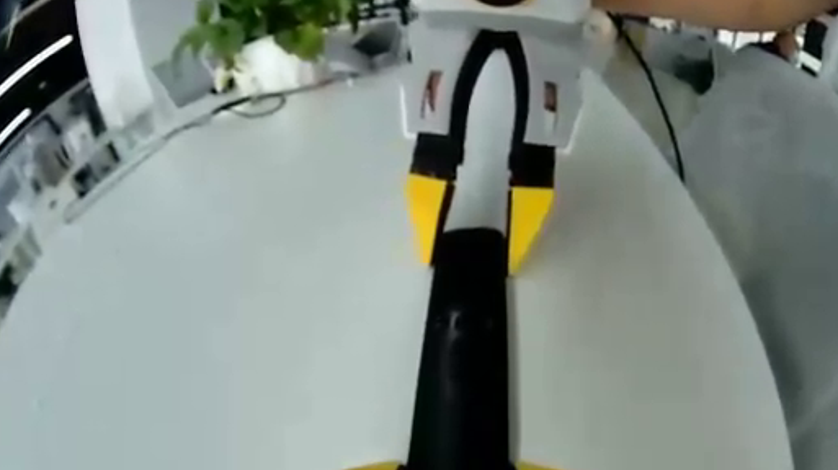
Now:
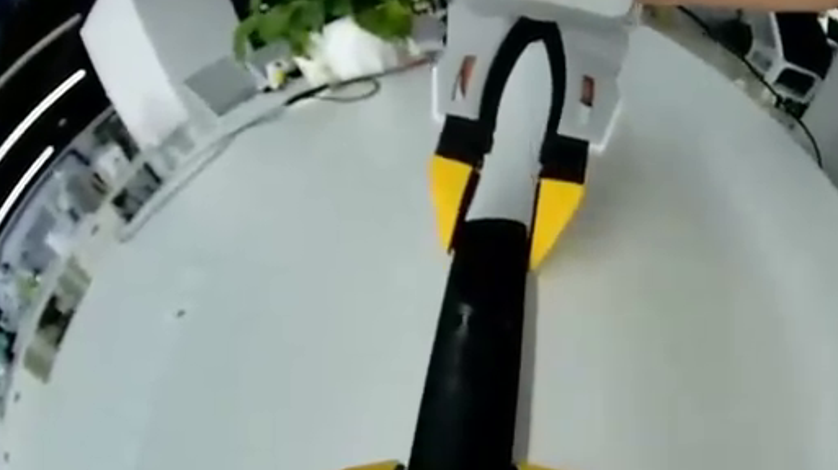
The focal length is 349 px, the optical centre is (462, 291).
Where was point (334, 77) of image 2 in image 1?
[259, 89]
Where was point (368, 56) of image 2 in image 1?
[288, 72]
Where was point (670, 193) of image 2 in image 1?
hidden
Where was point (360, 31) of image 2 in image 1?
[278, 50]
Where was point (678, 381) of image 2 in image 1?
[334, 377]
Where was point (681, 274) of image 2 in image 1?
[390, 284]
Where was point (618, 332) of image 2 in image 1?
[304, 327]
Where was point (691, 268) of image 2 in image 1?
[405, 278]
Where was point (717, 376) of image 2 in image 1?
[376, 381]
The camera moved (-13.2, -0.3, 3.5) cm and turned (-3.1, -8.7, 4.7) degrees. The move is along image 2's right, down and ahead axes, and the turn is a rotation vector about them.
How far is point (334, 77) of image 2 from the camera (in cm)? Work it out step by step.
In image 1: (259, 89)
Lens distortion: too large to triangulate
Depth by eye ~ 57.7 cm
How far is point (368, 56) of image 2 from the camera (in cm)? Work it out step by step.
In image 1: (288, 72)
Lens distortion: too large to triangulate
Depth by eye ~ 52.4 cm
